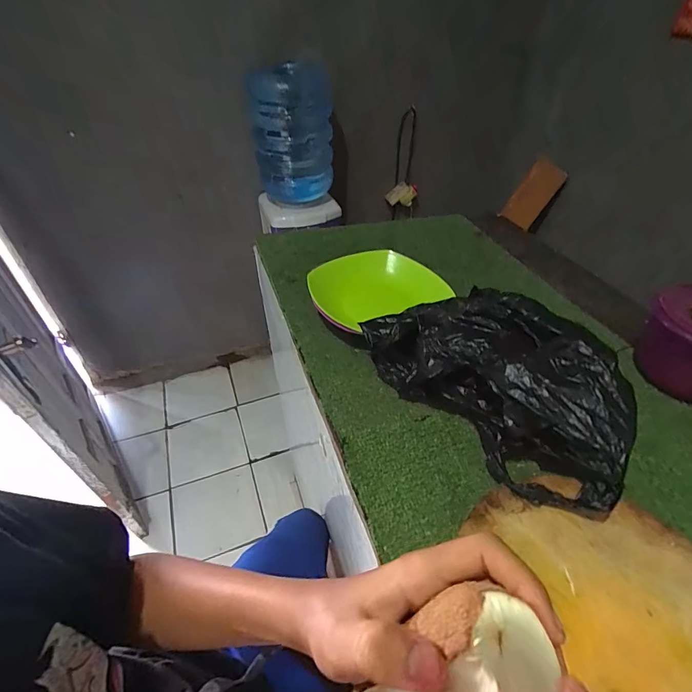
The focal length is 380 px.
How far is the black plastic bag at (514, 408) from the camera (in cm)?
44.0
